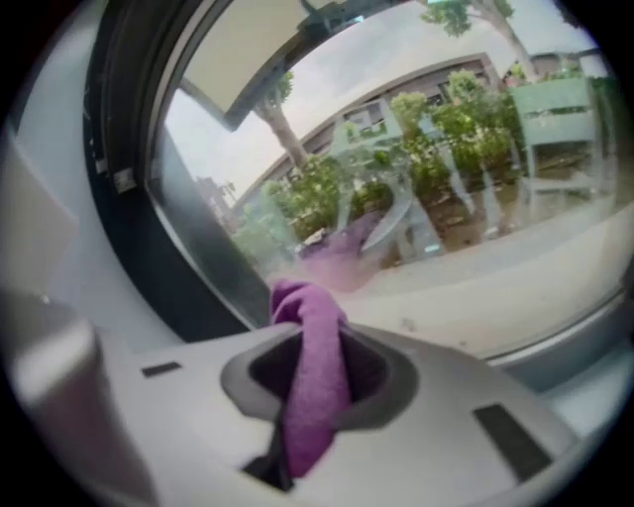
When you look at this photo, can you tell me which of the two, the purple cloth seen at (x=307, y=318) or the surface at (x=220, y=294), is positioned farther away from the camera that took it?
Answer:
The surface at (x=220, y=294).
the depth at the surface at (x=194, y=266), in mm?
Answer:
268 mm.
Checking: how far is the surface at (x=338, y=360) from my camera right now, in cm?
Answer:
6.6 cm.
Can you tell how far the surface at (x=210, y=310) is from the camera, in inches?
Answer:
11.0 in.
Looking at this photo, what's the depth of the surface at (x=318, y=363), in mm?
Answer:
63 mm.
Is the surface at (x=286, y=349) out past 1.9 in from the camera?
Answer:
Yes.
